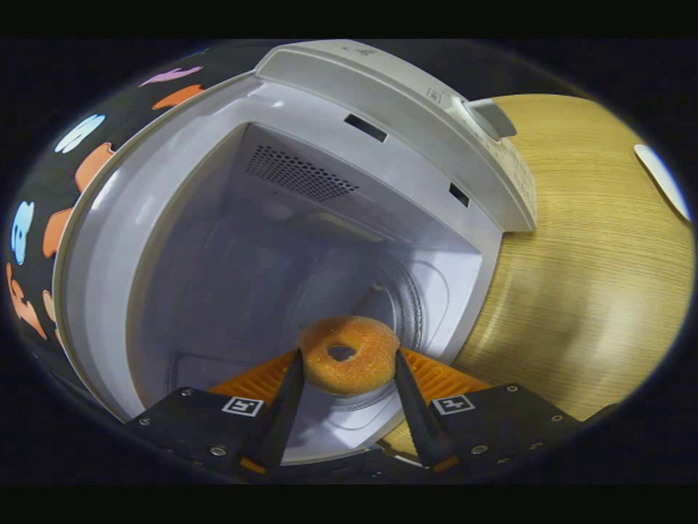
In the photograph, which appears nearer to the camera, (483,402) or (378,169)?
(483,402)

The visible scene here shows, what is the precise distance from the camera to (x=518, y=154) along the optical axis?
129 mm

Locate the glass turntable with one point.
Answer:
(401, 291)

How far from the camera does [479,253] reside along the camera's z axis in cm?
15.3

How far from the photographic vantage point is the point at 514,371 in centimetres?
12.9

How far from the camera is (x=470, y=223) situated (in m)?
0.141

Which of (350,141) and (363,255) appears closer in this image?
(350,141)

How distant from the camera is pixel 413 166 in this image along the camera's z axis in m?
0.115

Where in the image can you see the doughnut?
(349, 354)

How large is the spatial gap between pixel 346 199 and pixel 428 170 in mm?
53

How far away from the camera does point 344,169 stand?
106 millimetres

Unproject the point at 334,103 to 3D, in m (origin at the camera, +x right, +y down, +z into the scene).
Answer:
(-0.007, -0.089, 0.091)

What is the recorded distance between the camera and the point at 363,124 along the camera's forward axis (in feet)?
0.327

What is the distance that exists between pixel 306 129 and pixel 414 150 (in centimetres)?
6.1

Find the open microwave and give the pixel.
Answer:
(285,218)

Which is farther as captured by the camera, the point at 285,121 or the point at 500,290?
the point at 500,290

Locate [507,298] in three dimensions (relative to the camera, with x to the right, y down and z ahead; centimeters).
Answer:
(13.0, 3.3, 16.1)

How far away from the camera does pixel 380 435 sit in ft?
0.526

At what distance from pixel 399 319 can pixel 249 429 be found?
15.5 centimetres
